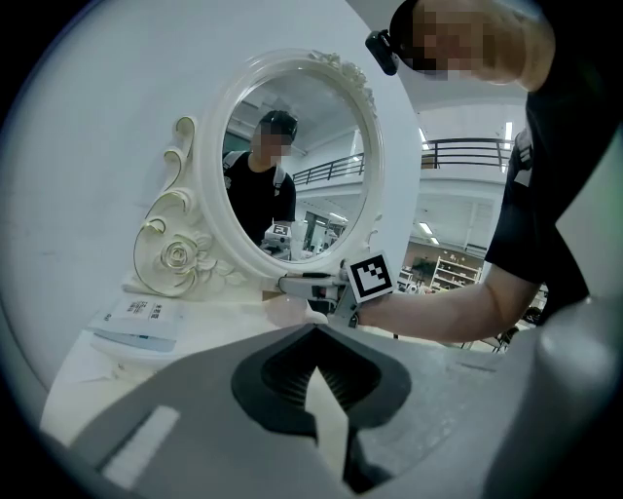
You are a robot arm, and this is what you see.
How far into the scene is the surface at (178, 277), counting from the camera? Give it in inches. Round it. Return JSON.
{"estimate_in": 8}
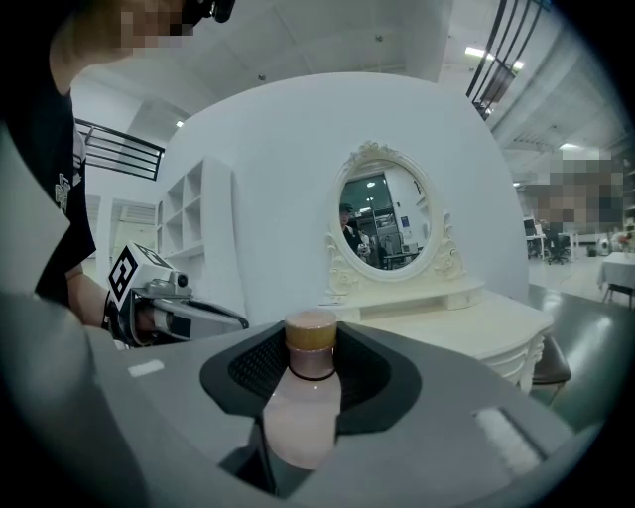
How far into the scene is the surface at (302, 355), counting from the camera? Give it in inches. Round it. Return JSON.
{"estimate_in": 4}
